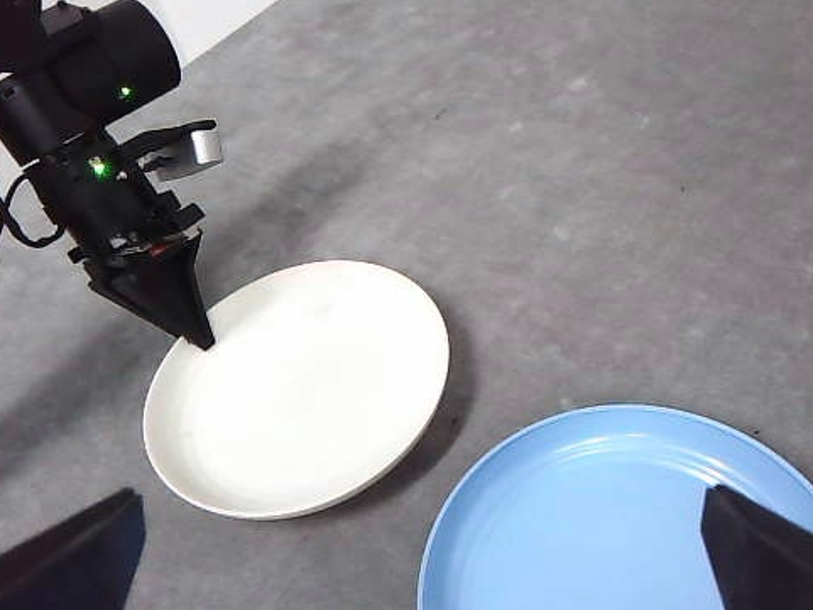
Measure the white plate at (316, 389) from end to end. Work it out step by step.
Actual size ≈ 19.4 cm
Edges: (152, 464), (442, 319)
Size in pixels = √((442 − 152)² + (464 − 319)²) = 324 px
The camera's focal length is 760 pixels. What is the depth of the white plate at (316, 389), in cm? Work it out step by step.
Depth = focal length × actual size ÷ size in pixels = 760 × 19.4 ÷ 324 = 45.5 cm
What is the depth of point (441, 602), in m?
0.376
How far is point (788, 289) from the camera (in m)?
0.461
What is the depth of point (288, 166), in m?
0.664
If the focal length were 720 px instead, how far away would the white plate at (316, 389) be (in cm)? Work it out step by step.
Depth = focal length × actual size ÷ size in pixels = 720 × 19.4 ÷ 324 = 43.1 cm
